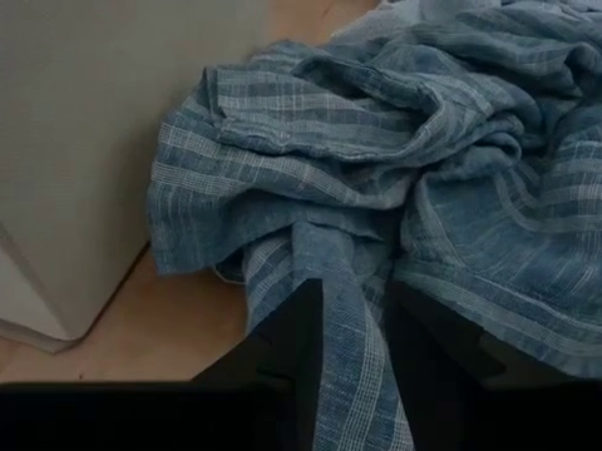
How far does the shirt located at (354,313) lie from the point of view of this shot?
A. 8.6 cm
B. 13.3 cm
B. 13.3 cm
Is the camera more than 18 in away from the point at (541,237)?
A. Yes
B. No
B. No
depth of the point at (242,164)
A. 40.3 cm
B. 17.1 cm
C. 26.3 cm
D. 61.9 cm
B. 17.1 cm
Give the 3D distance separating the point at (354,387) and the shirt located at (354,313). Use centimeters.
2.3 cm
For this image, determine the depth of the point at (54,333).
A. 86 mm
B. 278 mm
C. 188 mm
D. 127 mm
C. 188 mm
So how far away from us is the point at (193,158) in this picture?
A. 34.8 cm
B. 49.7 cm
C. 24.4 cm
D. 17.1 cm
D. 17.1 cm
